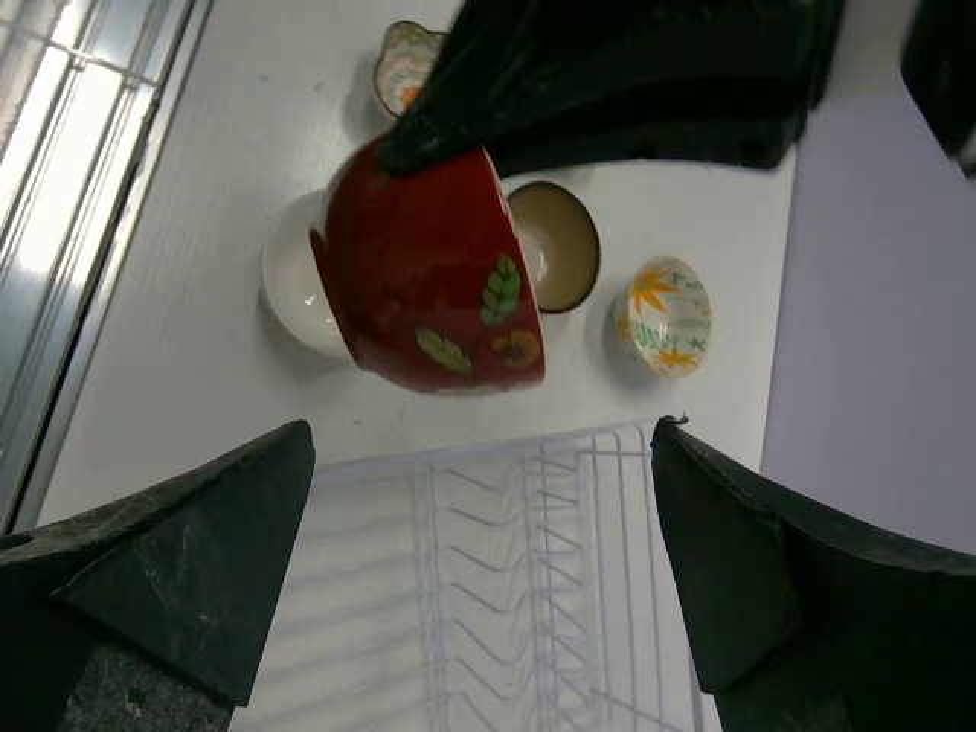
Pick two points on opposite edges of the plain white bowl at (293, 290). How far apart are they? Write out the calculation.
Actual span ≈ 10.0 cm
Edges: (289, 205), (310, 346)
Apparent span = sqrt((310 - 289)^2 + (346 - 205)^2) = 143 px
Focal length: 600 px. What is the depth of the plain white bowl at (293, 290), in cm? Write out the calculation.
Depth = focal length * actual span / apparent span = 600 * 10.0 / 143 = 42.0 cm
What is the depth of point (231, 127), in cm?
42.8
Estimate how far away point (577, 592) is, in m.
0.572
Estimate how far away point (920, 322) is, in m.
0.629
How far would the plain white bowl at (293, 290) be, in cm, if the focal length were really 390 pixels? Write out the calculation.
Depth = focal length * actual span / apparent span = 390 * 10.0 / 143 = 27.3 cm
